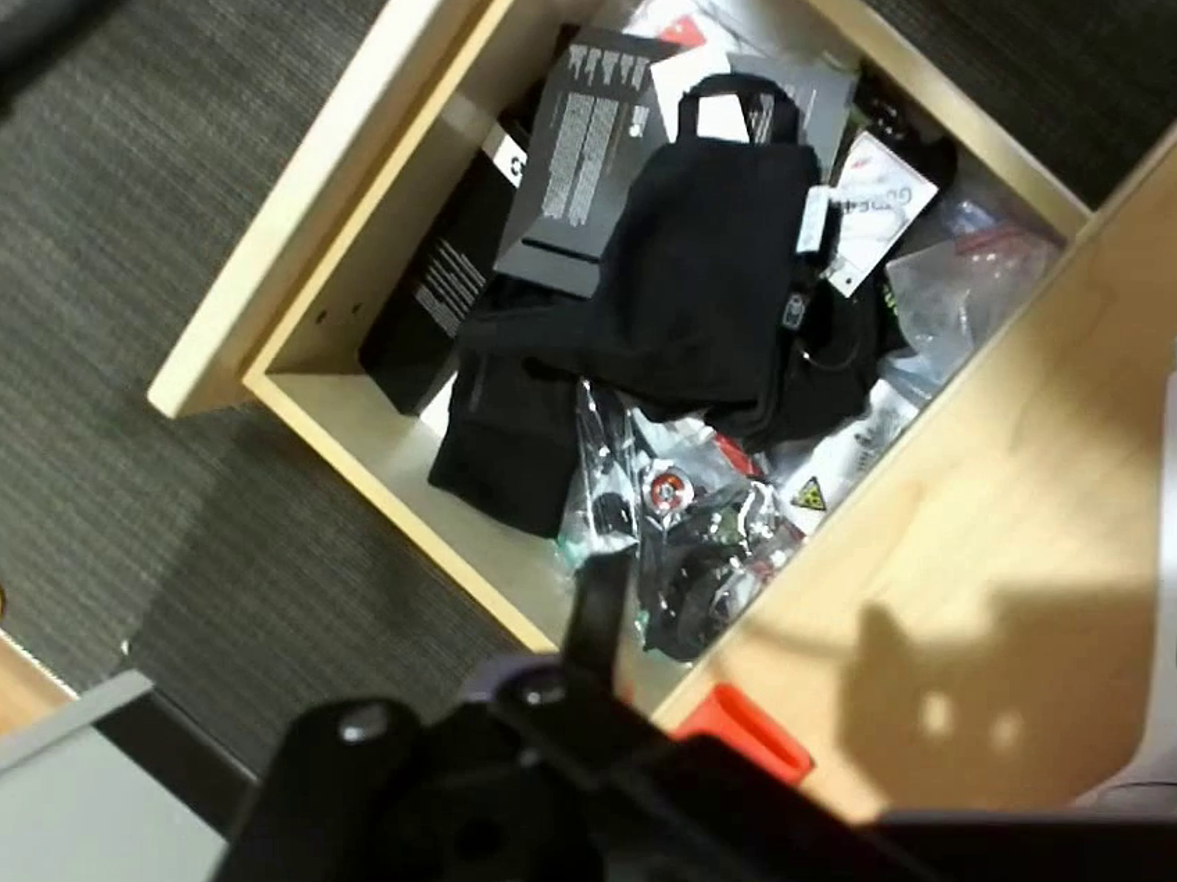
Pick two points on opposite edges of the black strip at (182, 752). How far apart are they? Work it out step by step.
Real span: about 8.7 cm
Opposite edges: (158, 781), (202, 730)
Span in pixels = sqrt((202 - 158)^2 + (781 - 730)^2) = 67 px
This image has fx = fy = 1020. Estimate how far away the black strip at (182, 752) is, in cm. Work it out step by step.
Depth = focal length * real span / span in pixels = 1020 * 8.7 / 67 = 132.4 cm
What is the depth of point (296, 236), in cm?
47.7
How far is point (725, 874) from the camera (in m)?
0.082
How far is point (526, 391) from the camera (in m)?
0.555
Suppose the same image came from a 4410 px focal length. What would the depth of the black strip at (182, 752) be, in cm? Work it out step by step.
Depth = focal length * real span / span in pixels = 4410 * 8.7 / 67 = 572.6 cm
